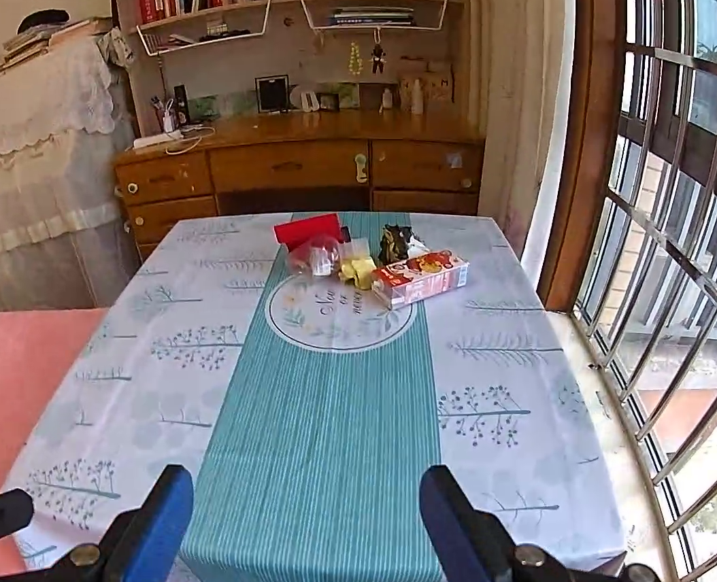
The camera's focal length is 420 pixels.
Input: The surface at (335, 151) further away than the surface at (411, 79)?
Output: no
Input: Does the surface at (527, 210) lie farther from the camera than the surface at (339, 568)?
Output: yes
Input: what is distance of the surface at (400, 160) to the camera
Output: 1200 mm
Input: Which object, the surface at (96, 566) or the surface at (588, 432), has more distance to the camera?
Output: the surface at (588, 432)
